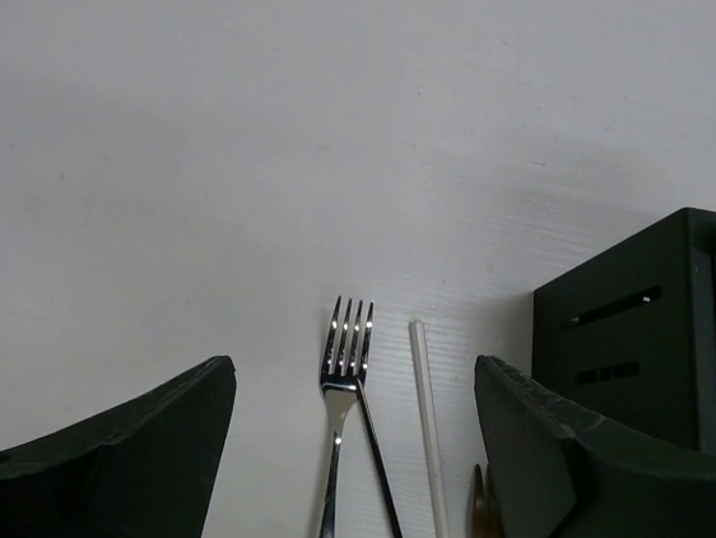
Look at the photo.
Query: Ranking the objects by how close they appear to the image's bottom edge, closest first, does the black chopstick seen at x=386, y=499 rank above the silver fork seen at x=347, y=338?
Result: yes
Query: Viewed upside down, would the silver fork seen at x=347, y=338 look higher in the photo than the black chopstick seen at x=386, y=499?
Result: no
